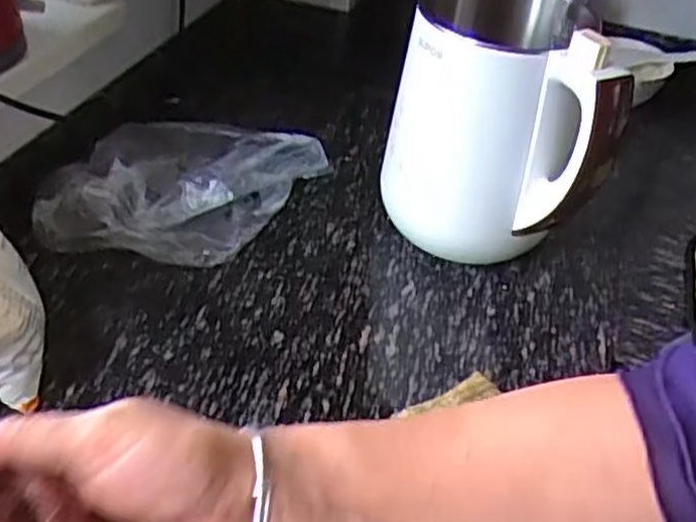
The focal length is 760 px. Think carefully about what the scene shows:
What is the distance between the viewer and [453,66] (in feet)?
1.94

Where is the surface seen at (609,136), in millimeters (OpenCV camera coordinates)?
(216, -103, 629)

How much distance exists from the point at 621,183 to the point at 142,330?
1.876 ft

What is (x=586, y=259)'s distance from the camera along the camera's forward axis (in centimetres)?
73.8

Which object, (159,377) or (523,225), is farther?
(523,225)

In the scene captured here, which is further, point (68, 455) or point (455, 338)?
point (455, 338)

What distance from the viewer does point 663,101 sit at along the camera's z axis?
3.142 ft

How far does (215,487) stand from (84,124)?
0.54 m

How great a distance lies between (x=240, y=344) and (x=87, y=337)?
12.8 cm

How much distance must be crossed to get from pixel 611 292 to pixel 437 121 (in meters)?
0.23

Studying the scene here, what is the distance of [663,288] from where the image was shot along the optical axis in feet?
2.41

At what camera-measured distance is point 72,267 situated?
68.2 cm

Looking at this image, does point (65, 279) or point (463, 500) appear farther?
point (65, 279)

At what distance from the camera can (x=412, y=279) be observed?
709 mm

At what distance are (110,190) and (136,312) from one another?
11.1cm

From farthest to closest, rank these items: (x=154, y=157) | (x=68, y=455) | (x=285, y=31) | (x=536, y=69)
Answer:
(x=285, y=31), (x=154, y=157), (x=536, y=69), (x=68, y=455)

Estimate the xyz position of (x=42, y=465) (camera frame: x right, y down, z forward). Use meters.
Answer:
(-0.107, 0.071, 0.264)

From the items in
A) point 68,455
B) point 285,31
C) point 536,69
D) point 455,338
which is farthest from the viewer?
point 285,31

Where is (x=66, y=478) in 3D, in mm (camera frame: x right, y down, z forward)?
(-99, 77, 267)

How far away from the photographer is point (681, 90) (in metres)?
0.96

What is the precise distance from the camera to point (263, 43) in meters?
1.00

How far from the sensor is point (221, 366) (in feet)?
2.03

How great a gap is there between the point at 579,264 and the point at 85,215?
0.46m
